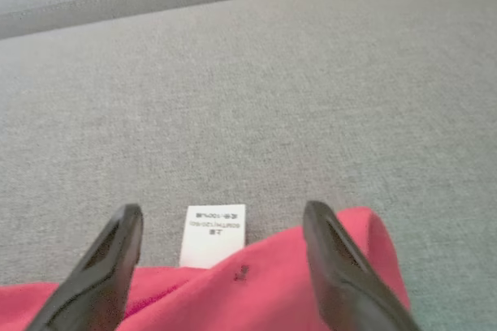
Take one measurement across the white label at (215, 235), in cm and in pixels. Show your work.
True size: about 2.7 cm
Edges: (183, 234), (245, 236)
Size in pixels = sqrt((245 - 183)^2 + (236 - 234)^2) = 62 px
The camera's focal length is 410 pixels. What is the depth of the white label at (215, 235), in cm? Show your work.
Distance from the camera = focal length * true size / size in pixels = 410 * 2.7 / 62 = 17.9 cm
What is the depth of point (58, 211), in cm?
19.4
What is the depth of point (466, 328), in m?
0.143
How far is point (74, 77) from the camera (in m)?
0.278
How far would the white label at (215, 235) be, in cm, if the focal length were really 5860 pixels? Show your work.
Distance from the camera = focal length * true size / size in pixels = 5860 * 2.7 / 62 = 255.2 cm
